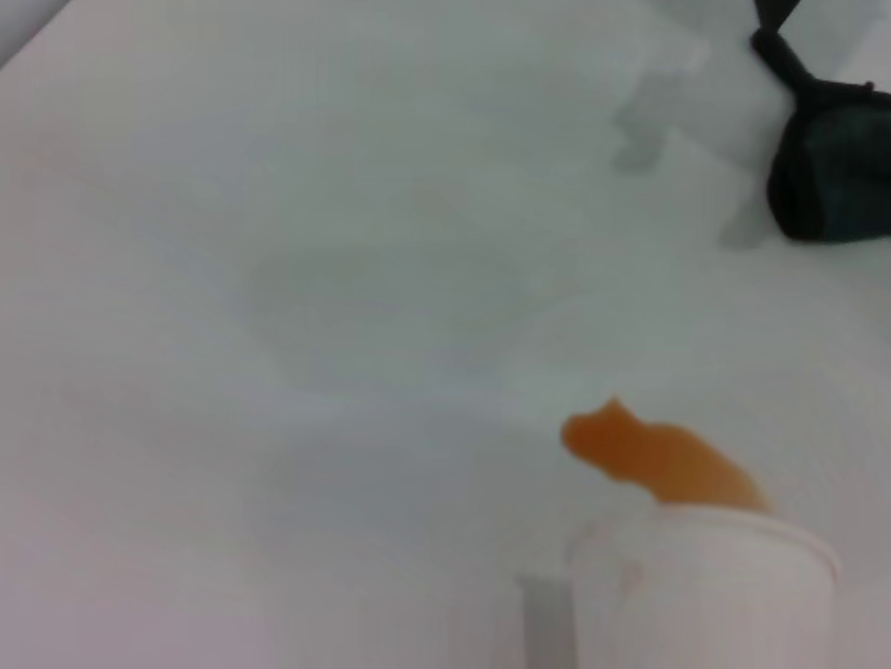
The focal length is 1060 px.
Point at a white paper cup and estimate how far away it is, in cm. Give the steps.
Pixel: (680, 585)
Opposite edges: (573, 587), (834, 587)
Size in the image = 834 - 573 = 261 px
True size ≈ 6.9 cm
Depth = focal length · true size / size in the image = 1060 · 6.9 / 261 = 28.0 cm
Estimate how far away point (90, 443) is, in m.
0.352
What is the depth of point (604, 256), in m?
0.430
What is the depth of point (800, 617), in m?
0.273
